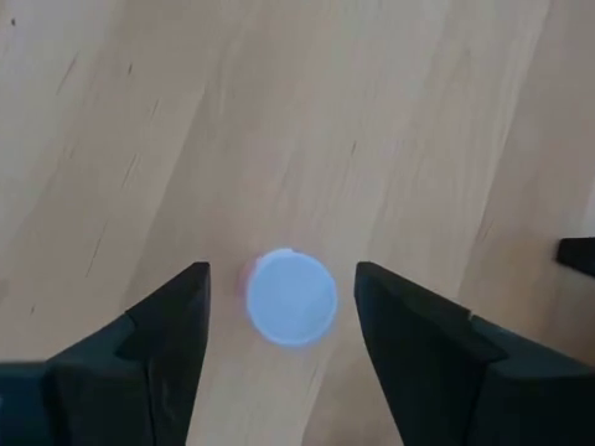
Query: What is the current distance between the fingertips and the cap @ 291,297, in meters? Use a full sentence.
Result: The distance from the fingertips to the cap @ 291,297 is 0.009 meters.
